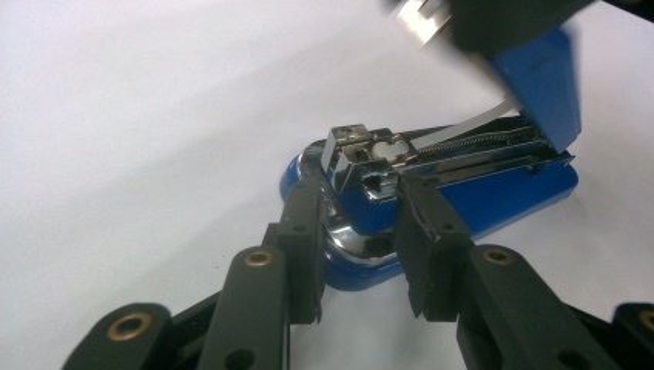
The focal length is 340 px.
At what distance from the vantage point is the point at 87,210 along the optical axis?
0.116 meters

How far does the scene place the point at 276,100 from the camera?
0.171 m

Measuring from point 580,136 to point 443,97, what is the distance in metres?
0.086

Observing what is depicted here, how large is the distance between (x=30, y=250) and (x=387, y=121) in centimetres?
15.5

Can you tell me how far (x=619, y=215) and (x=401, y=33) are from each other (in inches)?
6.78

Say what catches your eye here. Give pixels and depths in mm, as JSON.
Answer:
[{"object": "blue metal-and-plastic stapler", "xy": [500, 198], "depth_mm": 130}]

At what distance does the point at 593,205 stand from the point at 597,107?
10.2cm

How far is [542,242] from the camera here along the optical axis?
14.3cm

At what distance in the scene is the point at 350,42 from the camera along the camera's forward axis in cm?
22.0

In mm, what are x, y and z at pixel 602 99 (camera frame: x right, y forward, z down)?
(192, 232, -60)

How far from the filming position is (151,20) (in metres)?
0.195

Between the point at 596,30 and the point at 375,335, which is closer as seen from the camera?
the point at 375,335

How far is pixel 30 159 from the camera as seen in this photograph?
0.410 feet

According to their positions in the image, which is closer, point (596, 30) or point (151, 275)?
point (151, 275)

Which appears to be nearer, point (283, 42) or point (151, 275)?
point (151, 275)

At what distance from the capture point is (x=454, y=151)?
0.116m

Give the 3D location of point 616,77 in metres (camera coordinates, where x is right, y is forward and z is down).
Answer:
(0.223, 0.257, -0.083)

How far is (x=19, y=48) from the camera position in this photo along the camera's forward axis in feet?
0.526
